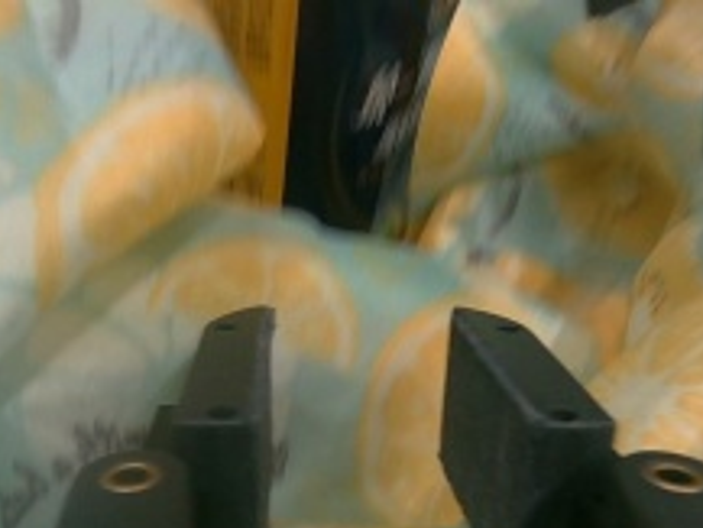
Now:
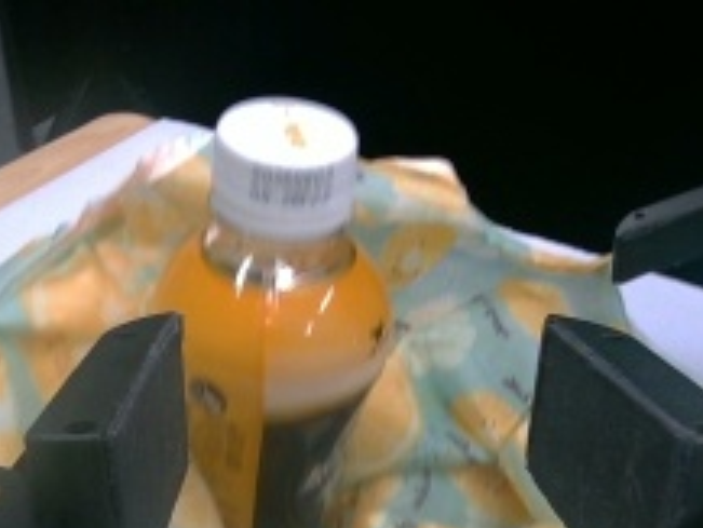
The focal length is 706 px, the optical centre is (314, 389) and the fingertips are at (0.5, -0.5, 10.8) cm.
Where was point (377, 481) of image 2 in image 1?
[449, 191]
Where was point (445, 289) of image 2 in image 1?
out of view
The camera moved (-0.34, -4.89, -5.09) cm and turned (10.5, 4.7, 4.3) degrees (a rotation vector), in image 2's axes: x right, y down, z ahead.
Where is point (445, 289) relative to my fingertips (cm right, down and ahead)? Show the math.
Same point in image 1: out of view, so can't triangulate
Estimated depth ≈ 27.0 cm
Right of the camera = (x - centre x) × depth / focal length = (445 - 314) × 27.0 / 706 = 5.0 cm
Down from the camera = (y - centre y) × depth / focal length = (289 - 389) × 27.0 / 706 = -3.8 cm
Offset = (right, down, depth) - fingertips = (5.0, -3.8, 27.0) - (0.5, -0.5, 10.8) = (4.5, -3.3, 16.2) cm
Between the fingers? no
